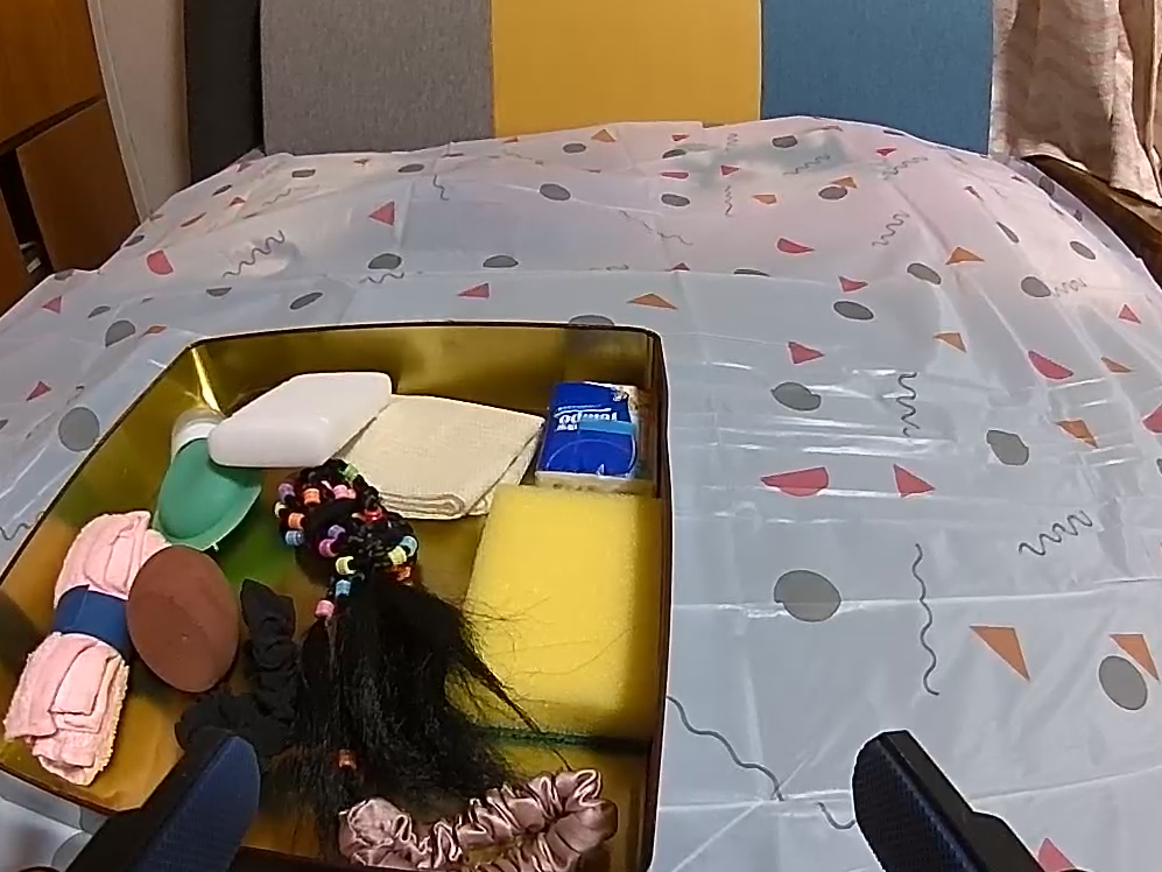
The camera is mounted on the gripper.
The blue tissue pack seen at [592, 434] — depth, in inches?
12.9

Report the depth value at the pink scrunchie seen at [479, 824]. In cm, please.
20.6

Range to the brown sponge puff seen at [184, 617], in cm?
24.5

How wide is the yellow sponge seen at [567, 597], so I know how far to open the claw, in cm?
6.8

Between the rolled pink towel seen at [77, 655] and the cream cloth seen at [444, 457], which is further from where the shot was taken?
cream cloth

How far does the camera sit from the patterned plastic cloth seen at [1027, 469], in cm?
36.2

